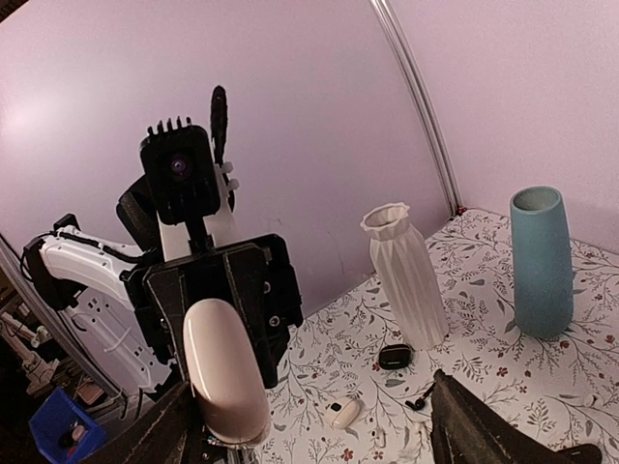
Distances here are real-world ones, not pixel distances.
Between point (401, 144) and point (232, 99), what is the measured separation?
0.41 metres

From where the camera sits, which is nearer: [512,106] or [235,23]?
[512,106]

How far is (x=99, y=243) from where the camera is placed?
347 mm

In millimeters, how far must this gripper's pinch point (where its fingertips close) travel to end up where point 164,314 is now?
84

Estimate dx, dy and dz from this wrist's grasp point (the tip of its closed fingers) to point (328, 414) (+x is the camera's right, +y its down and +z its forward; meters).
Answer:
(0.025, 0.226, 0.353)

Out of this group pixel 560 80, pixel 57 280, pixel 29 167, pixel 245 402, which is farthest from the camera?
pixel 29 167

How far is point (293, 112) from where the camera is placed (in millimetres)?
662

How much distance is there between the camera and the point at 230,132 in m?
0.63

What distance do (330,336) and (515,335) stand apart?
1.148ft

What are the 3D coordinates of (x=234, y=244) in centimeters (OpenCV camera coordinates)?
(-4.7, 0.9, 20.1)

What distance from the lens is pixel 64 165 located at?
0.53 m

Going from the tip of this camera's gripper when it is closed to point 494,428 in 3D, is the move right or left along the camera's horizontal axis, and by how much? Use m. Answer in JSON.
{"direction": "right", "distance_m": 0.042}

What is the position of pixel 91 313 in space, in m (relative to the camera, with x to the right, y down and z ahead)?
(-0.324, 0.123, 0.402)

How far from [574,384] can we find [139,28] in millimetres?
941

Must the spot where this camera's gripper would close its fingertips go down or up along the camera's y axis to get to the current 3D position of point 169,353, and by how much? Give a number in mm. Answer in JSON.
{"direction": "down", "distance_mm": 25}

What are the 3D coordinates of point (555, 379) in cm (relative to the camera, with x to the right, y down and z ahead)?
(33.0, 20.1, 32.8)

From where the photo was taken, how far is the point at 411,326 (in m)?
0.47

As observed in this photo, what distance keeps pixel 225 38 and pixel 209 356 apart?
2.160ft

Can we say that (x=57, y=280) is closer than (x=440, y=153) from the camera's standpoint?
Yes

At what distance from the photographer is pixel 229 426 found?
8.4cm

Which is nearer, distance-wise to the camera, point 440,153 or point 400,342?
point 400,342

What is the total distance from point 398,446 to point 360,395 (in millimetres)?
117

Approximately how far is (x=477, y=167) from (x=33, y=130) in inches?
38.68

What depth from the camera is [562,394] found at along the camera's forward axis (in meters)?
0.30

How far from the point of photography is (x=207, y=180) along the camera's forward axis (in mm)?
163

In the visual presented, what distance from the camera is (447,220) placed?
0.87 m

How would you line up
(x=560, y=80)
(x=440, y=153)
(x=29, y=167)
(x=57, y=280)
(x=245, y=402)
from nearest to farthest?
(x=245, y=402) → (x=57, y=280) → (x=560, y=80) → (x=29, y=167) → (x=440, y=153)
